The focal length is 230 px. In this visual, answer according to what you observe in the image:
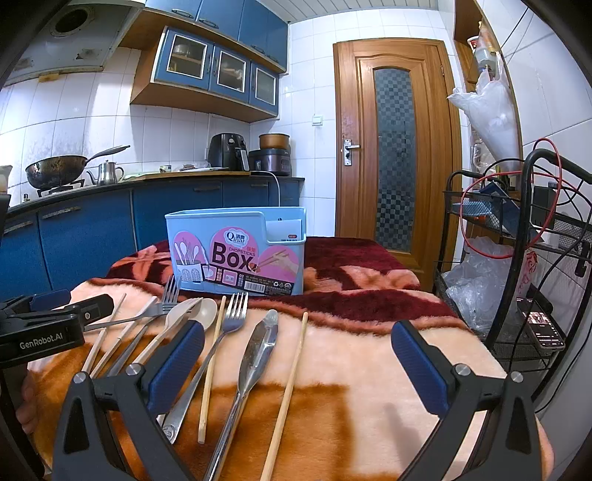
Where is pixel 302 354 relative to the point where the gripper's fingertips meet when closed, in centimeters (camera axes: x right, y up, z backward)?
(0.4, -4.5, -4.9)

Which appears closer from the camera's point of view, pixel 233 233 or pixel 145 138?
pixel 233 233

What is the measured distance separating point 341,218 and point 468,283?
3.915ft

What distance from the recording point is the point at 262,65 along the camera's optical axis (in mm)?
1245

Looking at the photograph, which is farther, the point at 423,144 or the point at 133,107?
the point at 423,144

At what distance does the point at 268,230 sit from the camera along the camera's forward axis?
320 millimetres

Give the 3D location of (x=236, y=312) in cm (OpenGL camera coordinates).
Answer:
(-6.3, -5.8, -22.5)

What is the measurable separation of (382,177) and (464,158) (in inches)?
23.33

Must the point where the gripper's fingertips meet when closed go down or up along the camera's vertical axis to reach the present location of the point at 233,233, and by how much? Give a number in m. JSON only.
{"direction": "up", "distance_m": 0.064}

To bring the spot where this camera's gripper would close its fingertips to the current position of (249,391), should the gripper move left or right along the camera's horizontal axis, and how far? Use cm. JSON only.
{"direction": "left", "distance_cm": 3.4}

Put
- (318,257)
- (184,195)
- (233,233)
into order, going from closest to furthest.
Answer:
(233,233) < (318,257) < (184,195)

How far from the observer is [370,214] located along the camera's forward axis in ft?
4.619

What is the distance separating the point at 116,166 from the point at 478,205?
1490 mm

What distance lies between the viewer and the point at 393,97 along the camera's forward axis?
43.72 inches

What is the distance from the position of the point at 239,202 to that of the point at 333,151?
79.9cm

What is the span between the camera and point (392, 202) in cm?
133.7

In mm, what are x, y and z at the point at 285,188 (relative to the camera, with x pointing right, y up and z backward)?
(-75, 472, -1505)

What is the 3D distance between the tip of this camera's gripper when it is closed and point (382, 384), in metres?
0.086

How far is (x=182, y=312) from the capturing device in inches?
8.14

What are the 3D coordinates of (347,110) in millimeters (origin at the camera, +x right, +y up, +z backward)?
(334, 969, -1248)

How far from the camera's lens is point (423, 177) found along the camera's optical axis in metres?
1.206

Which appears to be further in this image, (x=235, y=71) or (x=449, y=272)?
(x=235, y=71)

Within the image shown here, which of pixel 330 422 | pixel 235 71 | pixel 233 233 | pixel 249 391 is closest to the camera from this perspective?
pixel 330 422

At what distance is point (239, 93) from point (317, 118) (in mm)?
597

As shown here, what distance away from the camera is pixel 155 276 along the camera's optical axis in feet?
1.120

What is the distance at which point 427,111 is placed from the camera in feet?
3.447

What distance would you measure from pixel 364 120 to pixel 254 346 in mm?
1499
